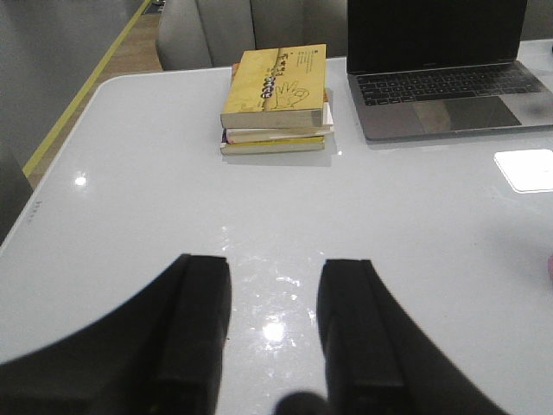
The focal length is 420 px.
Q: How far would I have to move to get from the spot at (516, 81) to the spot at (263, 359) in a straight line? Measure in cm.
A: About 61.0 centimetres, straight-line.
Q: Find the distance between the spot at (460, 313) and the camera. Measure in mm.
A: Looks like 405 millimetres.
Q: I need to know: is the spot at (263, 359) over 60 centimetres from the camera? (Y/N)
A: N
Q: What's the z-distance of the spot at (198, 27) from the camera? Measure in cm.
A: About 103.0 centimetres from the camera.
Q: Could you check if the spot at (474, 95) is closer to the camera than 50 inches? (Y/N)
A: Y
